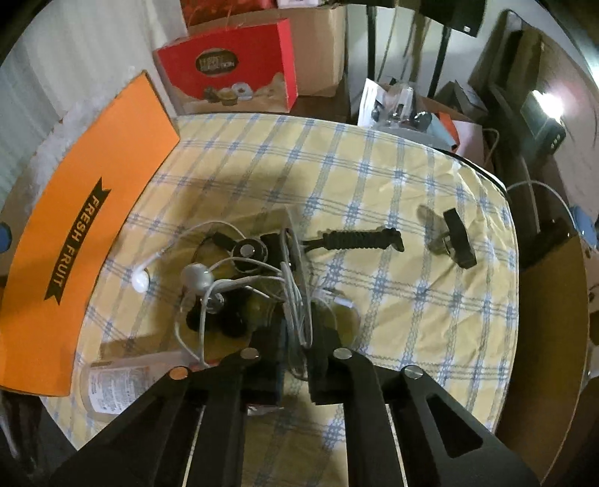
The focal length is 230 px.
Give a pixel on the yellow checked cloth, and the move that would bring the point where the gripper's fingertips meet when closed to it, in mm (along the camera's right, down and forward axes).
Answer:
(374, 180), offset (60, -88, 33)

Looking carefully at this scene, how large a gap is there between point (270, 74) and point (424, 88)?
667 millimetres

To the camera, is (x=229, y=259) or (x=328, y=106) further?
(x=328, y=106)

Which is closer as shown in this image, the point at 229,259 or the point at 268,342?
the point at 268,342

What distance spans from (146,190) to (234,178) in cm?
9.3

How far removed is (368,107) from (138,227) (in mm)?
472

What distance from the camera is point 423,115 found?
38.5 cm

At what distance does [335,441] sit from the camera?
0.09 meters

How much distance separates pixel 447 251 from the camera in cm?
13.3

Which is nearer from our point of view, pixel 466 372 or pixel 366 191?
pixel 466 372

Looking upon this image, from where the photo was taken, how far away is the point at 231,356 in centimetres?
7.6

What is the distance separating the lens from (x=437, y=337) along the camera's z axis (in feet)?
0.36

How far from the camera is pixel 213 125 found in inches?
8.29

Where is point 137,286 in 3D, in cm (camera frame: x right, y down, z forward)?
(-11.2, 2.8, 13.6)

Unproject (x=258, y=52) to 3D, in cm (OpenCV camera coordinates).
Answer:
(-7.4, -40.6, 34.5)

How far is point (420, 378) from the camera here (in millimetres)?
60

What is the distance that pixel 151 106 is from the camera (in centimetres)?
14.6

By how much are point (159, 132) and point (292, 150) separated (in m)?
0.13
